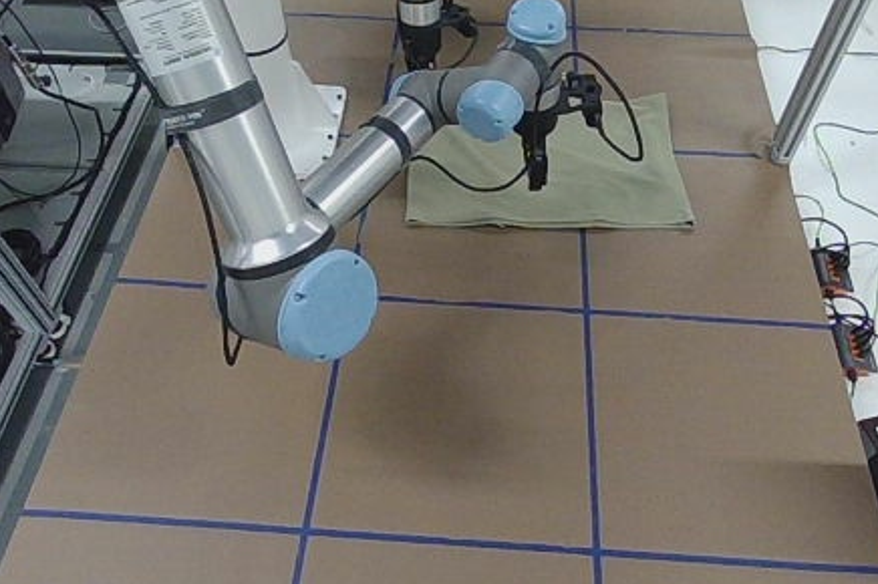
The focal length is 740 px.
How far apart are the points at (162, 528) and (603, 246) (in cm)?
84.2
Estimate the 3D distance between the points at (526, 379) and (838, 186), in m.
0.881
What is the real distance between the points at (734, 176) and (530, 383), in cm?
61.9
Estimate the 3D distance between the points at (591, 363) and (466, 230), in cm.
34.2
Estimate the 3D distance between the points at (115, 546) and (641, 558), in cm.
71.0
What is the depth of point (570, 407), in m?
1.133
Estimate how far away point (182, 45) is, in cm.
62.3
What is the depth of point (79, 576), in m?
0.983
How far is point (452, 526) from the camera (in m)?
1.027
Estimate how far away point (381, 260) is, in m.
1.293
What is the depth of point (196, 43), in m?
0.627
